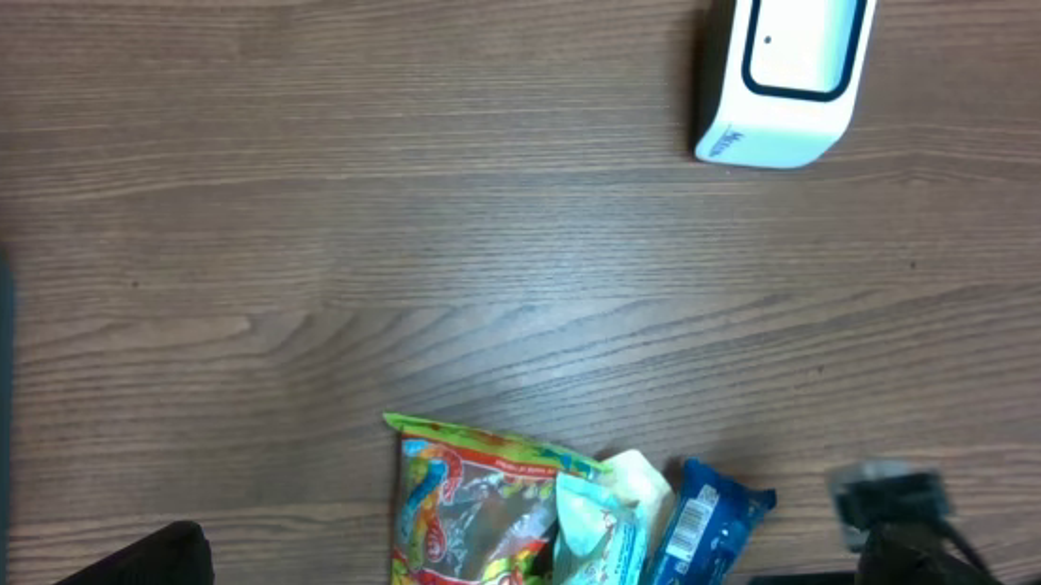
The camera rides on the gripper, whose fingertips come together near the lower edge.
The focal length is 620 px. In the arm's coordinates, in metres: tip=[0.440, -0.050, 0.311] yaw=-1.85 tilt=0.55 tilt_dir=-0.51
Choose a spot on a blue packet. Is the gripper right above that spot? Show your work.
Blue packet: pixel (717, 518)
Spot straight below the gripper: (458, 433)
Error right in the picture ≈ 0.155 m
Error up in the picture ≈ -0.048 m
Picture right, in the arm's axes = (cos(yaw), sin(yaw)) = (cos(-1.85), sin(-1.85)) = (-0.276, -0.961)
Picture up, in the arm's axes = (-sin(yaw), cos(yaw)) = (0.961, -0.276)
Move = error right * picture right + error up * picture up = 0.155 * (-0.276, -0.961) + (-0.048) * (0.961, -0.276) = (-0.089, -0.136) m
New position = tip + move = (0.440, -0.050) + (-0.089, -0.136) = (0.351, -0.186) m
Length of the move = sqrt((-0.089)^2 + (-0.136)^2) = 0.163 m
Lined up (within 0.02 m)? 0.163 >= 0.02, so no
